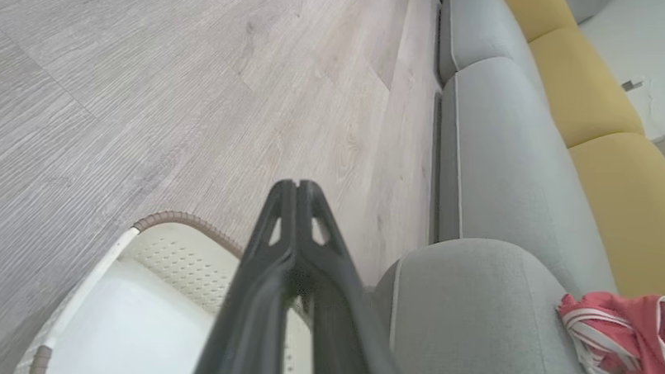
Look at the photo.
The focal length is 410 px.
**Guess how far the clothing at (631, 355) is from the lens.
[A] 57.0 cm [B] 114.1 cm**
[A]

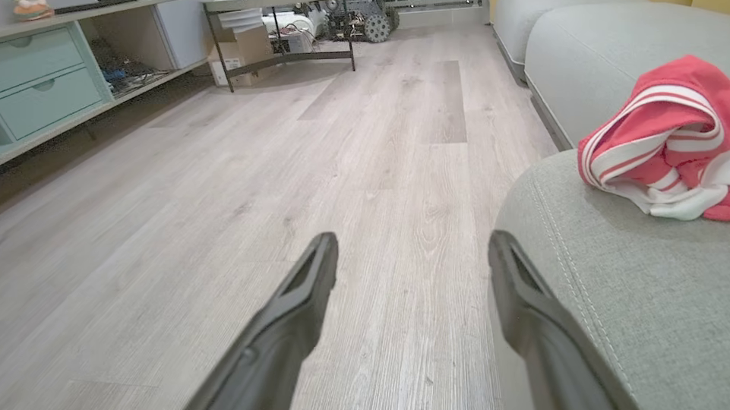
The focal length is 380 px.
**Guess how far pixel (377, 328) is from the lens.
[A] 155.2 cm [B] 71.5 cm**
[B]

